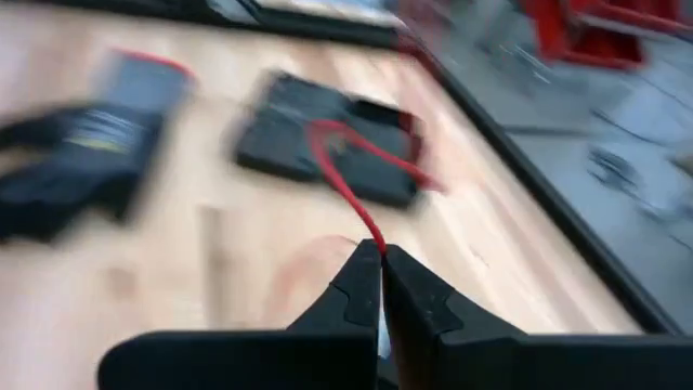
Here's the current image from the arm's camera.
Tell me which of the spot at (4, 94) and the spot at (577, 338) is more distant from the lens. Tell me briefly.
The spot at (4, 94) sits farther back.
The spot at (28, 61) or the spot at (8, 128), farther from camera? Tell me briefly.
The spot at (28, 61) is the more distant one.
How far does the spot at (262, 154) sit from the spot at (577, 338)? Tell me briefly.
They're about 305 millimetres apart.
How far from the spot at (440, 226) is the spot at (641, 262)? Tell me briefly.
Somewhere around 1882 millimetres.
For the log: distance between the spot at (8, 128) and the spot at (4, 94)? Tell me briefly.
They're about 67 millimetres apart.
